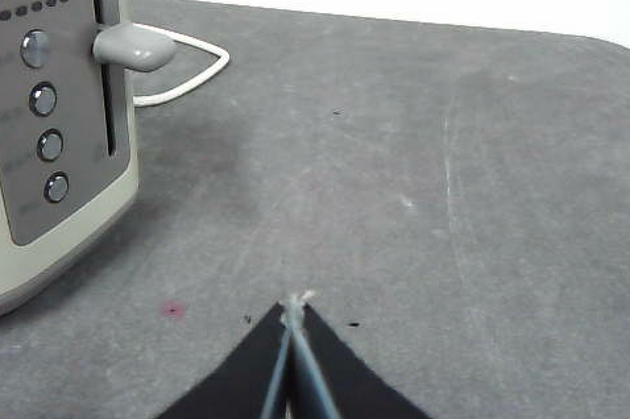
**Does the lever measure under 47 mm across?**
yes

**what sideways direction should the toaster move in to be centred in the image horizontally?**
right

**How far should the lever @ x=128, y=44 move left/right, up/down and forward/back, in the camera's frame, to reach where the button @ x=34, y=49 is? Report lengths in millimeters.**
left 28 mm / down 8 mm / back 24 mm

